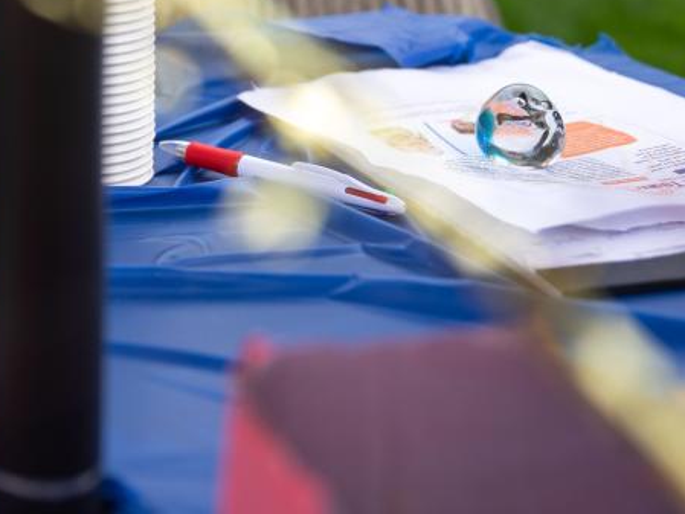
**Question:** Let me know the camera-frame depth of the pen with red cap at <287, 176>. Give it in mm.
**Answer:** 1117

